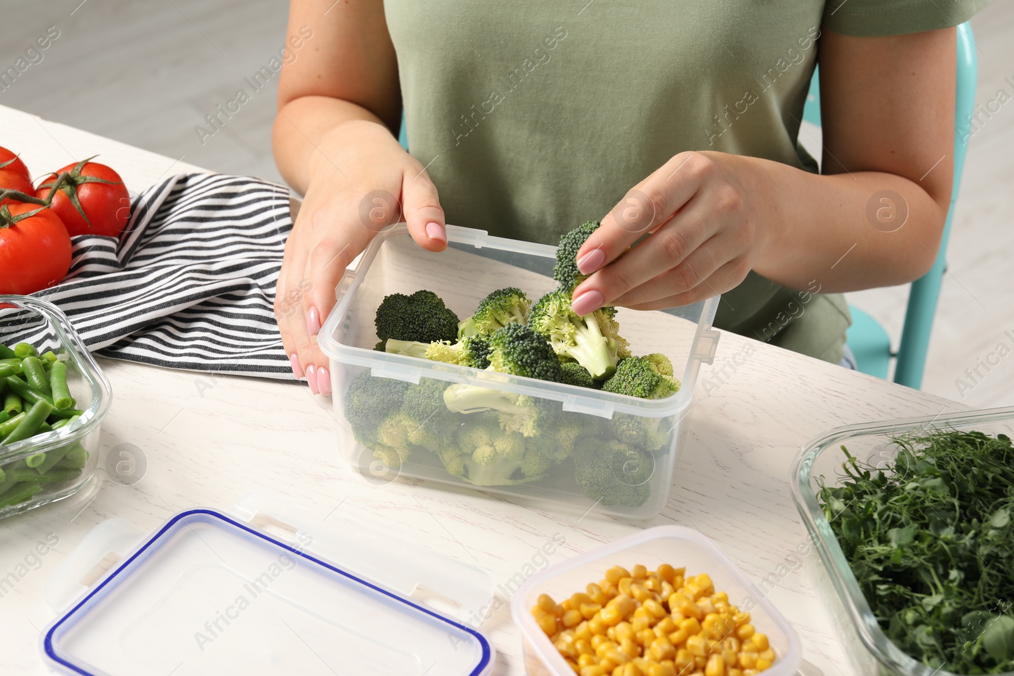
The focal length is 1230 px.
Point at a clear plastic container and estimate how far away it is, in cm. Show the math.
Pixel: (560, 400)
Endpoints: (338, 297), (682, 434)
Size in the image = √((682 − 338)² + (434 − 297)²) = 370 px
True size ≈ 21.2 cm
Depth = focal length × true size ÷ size in the image = 1230 × 21.2 ÷ 370 = 70.5 cm
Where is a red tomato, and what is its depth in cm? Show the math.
Pixel: (89, 199)
Endpoints: (45, 178), (129, 219)
Size in the image = √((129 − 45)² + (219 − 178)²) = 93 px
True size ≈ 6.4 cm
Depth = focal length × true size ÷ size in the image = 1230 × 6.4 ÷ 93 = 84.6 cm
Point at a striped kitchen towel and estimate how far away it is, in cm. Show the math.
Pixel: (184, 279)
Endpoints: (18, 338), (291, 228)
Size in the image = √((291 − 18)² + (338 − 228)²) = 294 px
True size ≈ 20.0 cm
Depth = focal length × true size ÷ size in the image = 1230 × 20.0 ÷ 294 = 83.7 cm
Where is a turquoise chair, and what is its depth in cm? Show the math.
Pixel: (930, 282)
Endpoints: (881, 375), (958, 26)
Size in the image = √((958 − 881)² + (375 − 26)²) = 357 px
True size ≈ 28.6 cm
Depth = focal length × true size ÷ size in the image = 1230 × 28.6 ÷ 357 = 98.5 cm
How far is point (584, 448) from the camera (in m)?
0.670
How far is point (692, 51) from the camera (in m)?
0.819
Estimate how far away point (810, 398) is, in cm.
76.7
